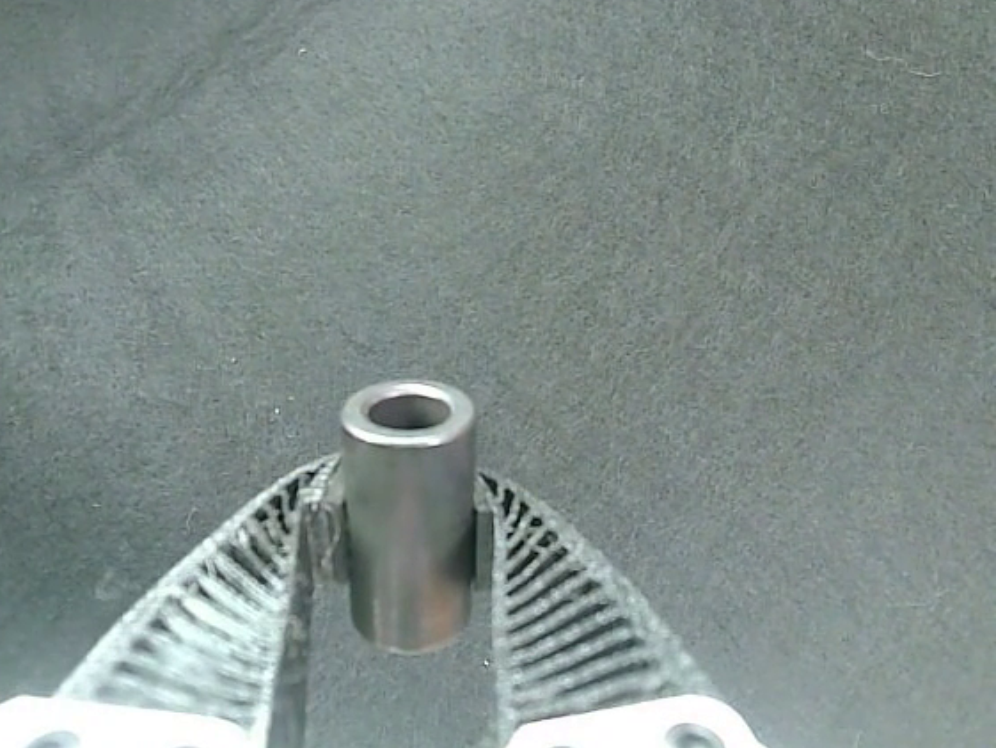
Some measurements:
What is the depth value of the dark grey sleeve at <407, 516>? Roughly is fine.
5 inches
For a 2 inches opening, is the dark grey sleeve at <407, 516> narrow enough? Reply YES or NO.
YES
